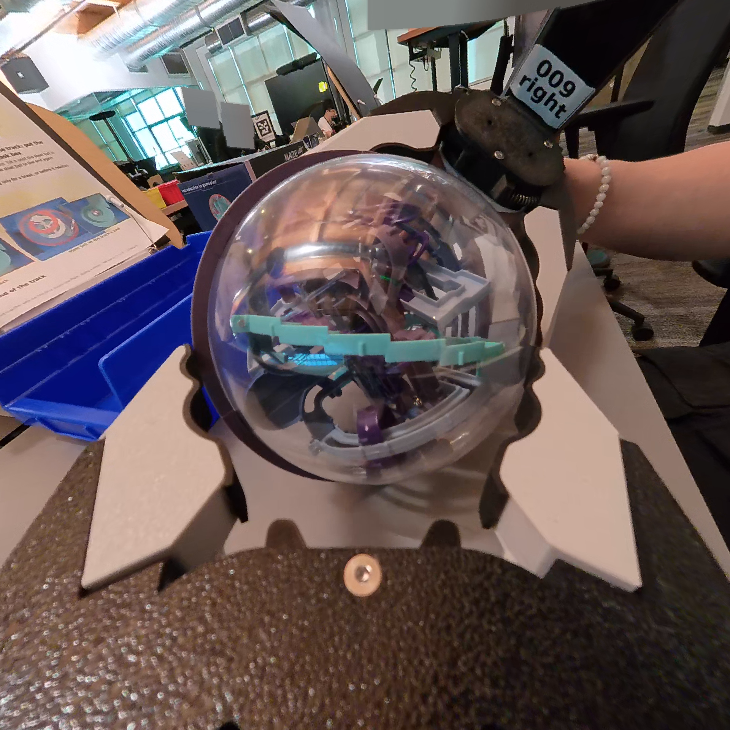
Operator: How far is pixel (x=302, y=11) from where the picture was taken?
Robot: 110.3cm
Operator: distance from camera to the dark blue box at pixel (x=213, y=197)?
Robot: 52.1cm
Operator: am i right that the maze ball at pixel (x=367, y=316) is further from camera than the printed instruction sheet at pixel (x=51, y=221)
Robot: no
Operator: Please report the distance between the lens and the blue bin at pixel (x=79, y=335).
Robot: 33.4cm
Operator: how far between the dark blue box at pixel (x=213, y=197) and the maze ball at pixel (x=367, y=316)
Robot: 55.1cm
Operator: Say how far the printed instruction sheet at pixel (x=51, y=221) is from the blue bin at pixel (x=79, y=335).
Robot: 14.9cm
Operator: the depth at pixel (x=108, y=113)?
Robot: 451.1cm
Operator: distance camera pixel (x=59, y=29)
Robot: 458.7cm
